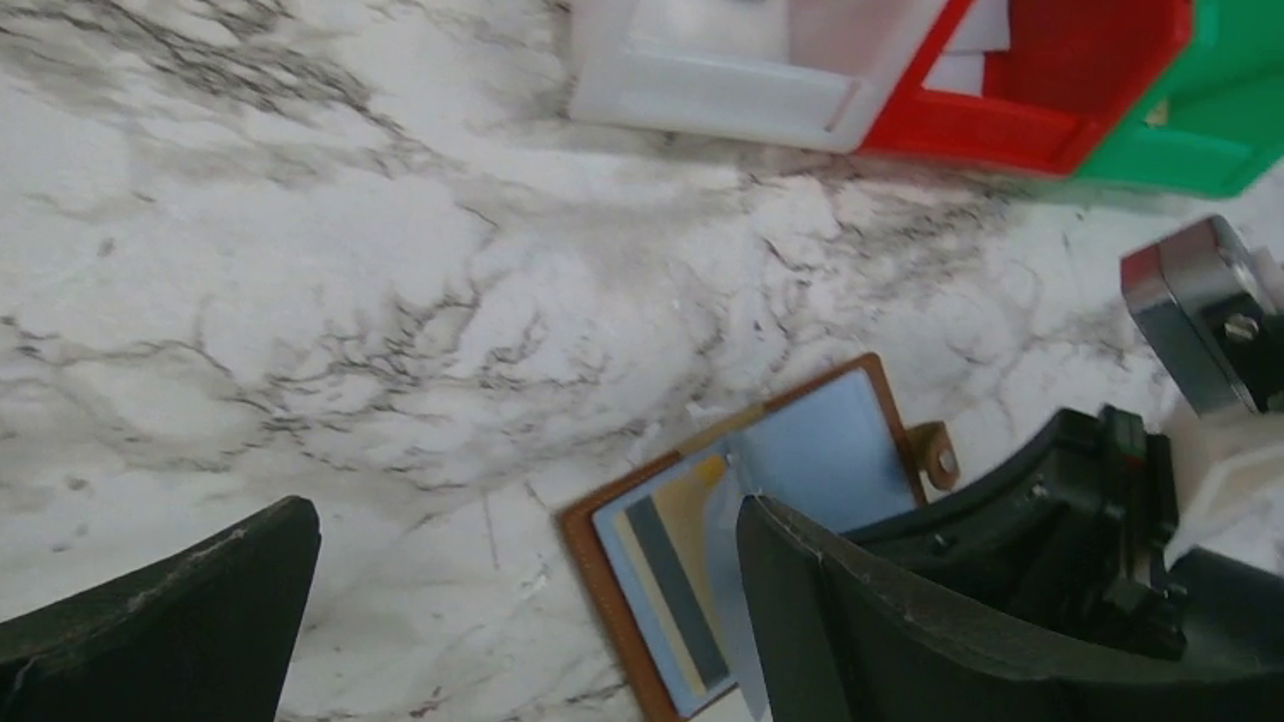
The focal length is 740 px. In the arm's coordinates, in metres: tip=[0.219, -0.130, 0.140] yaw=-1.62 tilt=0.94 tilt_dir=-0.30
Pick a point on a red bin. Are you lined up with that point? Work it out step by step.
Red bin: pixel (1089, 52)
Where the gripper would land if lowered straight down: (431, 479)
Error right in the image ~ 0.274 m
Error up in the image ~ 0.179 m
Image right, in the arm's axes = (cos(yaw), sin(yaw)) = (cos(-1.62), sin(-1.62)) = (-0.049, -0.999)
Image up, in the arm's axes = (-sin(yaw), cos(yaw)) = (0.999, -0.049)
Move = error right * image right + error up * image up = 0.274 * (-0.049, -0.999) + 0.179 * (0.999, -0.049) = (0.165, -0.282) m
Goal = tip + move = (0.219, -0.130) + (0.165, -0.282) = (0.384, -0.412) m
Distance to move = sqrt(0.165**2 + (-0.282)**2) = 0.327 m
Lined up (within 0.02 m)? 0.327 >= 0.02, so no
